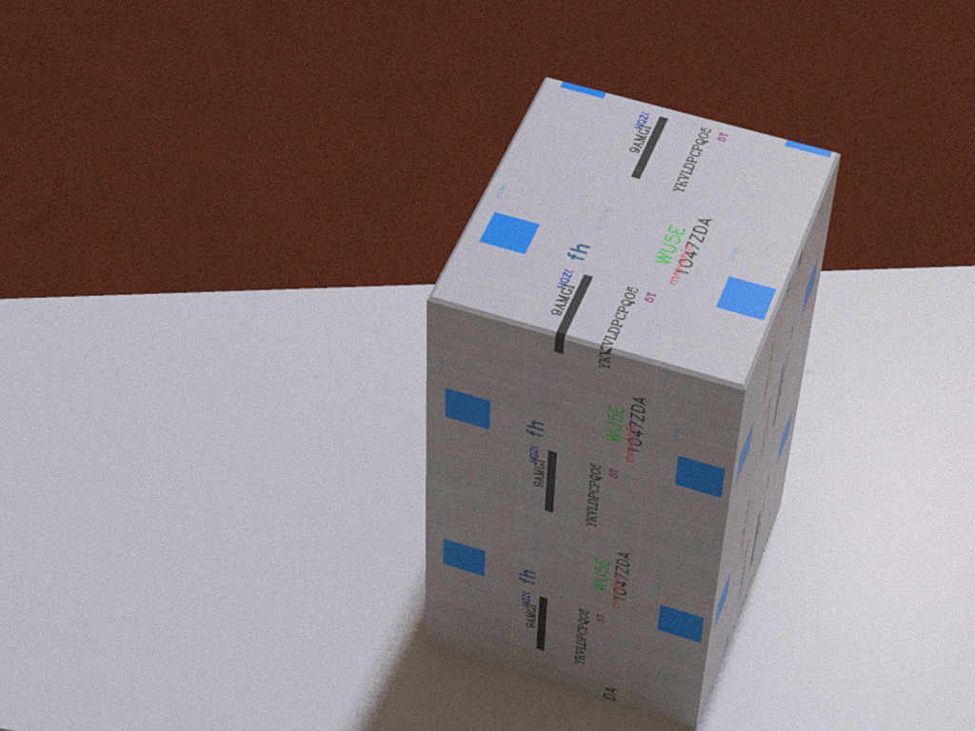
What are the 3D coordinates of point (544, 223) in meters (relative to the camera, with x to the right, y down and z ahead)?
(0.012, -0.030, 0.536)

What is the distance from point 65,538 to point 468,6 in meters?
1.176

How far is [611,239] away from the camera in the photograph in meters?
0.534

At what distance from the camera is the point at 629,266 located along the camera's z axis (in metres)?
0.529

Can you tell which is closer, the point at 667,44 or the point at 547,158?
the point at 547,158

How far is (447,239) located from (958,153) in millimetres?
347

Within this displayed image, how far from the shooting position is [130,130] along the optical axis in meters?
1.675

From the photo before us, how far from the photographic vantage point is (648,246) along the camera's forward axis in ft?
1.746

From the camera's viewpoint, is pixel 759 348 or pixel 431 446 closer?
pixel 759 348

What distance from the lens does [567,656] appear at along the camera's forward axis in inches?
23.38

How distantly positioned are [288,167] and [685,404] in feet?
3.801

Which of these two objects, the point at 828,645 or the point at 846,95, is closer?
the point at 828,645

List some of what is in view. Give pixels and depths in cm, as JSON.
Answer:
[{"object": "box", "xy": [617, 394], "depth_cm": 52.2}]

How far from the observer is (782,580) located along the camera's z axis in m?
0.627

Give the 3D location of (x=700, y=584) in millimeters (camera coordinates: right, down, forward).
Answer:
(47, 48, 557)

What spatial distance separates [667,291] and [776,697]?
12.7cm

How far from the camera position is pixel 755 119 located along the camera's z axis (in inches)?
66.73

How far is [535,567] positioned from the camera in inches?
22.59
